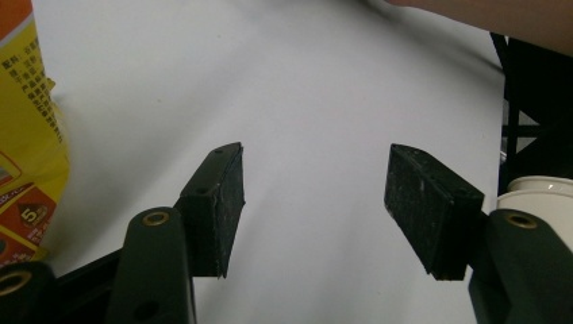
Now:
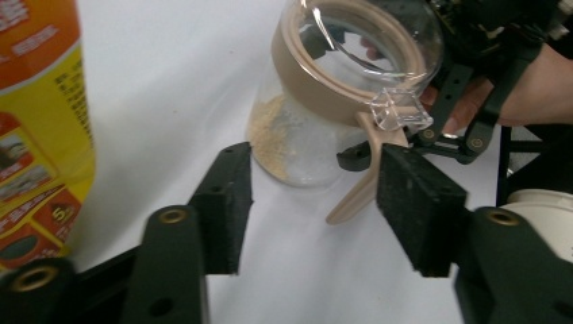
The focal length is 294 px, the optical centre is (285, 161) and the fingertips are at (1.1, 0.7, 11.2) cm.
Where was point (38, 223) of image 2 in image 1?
[4, 226]
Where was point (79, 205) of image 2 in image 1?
[53, 205]
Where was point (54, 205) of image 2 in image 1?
[23, 206]
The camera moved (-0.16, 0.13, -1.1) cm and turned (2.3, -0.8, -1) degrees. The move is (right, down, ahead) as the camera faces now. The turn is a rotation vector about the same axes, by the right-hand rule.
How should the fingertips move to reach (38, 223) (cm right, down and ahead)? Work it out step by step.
In image 1: (4, 226)
Lens distortion: small
With the camera's turn undone = (4, 226) rotated by (-2.3, 0.8, 1) degrees = (8, 233)
Parallax in x = 8 - 38 = -30 px
Pixels from centre = 8 - 285 = -277 px
Depth = (focal length × move right - pixels from centre × move ahead) / parallax = (294 × (-0.16) - (-277) × (-1.1)) / (-30) = (-47.04 - 304.7) / (-30) = -351.74 / (-30) = 11.7 cm
Right of the camera = (x - centre x) × depth / focal length = (38 - 285) × 11.7 / 294 = -9.8 cm
Down from the camera = (y - centre y) × depth / focal length = (223 - 161) × 11.7 / 294 = 2.5 cm
From the fingertips = (right, down, depth) - fingertips = (-9.8, 2.5, 11.7) - (1.1, 0.7, 11.2) = (-10.9, 1.8, 0.5) cm
Between the fingers? no
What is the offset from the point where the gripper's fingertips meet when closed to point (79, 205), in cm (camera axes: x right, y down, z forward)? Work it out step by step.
In image 1: (53, 205)
Lens distortion: small
With the camera's turn undone = (53, 205) rotated by (-2.3, 0.8, 1) degrees = (57, 213)
Parallax in x = 57 - 79 = -22 px
Pixels from centre = 57 - 285 = -228 px
Depth = (focal length × move right - pixels from centre × move ahead) / parallax = (294 × (-0.16) - (-228) × (-1.1)) / (-22) = (-47.04 - 250.8) / (-22) = -297.84 / (-22) = 13.5 cm
Right of the camera ≈ -9.6 cm
Down from the camera ≈ 2.1 cm
From the fingertips = (right, down, depth) - fingertips = (-9.6, 2.1, 13.5) - (1.1, 0.7, 11.2) = (-10.7, 1.4, 2.3) cm
Between the fingers? no
